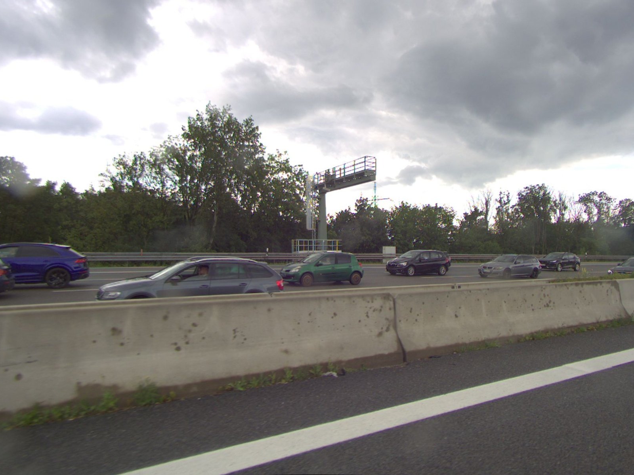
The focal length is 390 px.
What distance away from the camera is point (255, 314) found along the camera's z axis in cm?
429

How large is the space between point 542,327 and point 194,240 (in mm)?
43739

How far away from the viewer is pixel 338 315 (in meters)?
4.81

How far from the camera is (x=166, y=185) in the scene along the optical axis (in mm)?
55351

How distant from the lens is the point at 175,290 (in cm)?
905

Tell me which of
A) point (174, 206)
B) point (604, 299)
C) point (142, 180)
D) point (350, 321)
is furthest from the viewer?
point (174, 206)

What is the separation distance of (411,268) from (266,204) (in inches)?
1660

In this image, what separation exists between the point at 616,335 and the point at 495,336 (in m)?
2.31

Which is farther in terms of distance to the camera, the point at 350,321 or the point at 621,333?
the point at 621,333

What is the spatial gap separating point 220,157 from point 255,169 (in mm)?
15224

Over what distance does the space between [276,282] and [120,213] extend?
44.8 metres

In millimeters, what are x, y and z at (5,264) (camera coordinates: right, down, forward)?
(-9458, 797, 11843)

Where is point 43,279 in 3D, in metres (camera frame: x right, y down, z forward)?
(-10.19, 1.50, 14.54)

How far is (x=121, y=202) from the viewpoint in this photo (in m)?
48.2

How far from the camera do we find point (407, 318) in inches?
210

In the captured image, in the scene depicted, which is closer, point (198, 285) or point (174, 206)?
point (198, 285)

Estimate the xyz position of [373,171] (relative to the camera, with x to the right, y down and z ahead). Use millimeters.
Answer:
(4373, -4947, 30281)

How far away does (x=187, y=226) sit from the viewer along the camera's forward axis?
57238 millimetres

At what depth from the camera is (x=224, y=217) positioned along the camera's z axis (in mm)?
56974

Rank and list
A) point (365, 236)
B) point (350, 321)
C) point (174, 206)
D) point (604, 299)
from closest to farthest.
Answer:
point (350, 321), point (604, 299), point (174, 206), point (365, 236)

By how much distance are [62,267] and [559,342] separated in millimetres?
16077

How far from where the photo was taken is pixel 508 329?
6177 millimetres

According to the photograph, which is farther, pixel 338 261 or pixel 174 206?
pixel 174 206
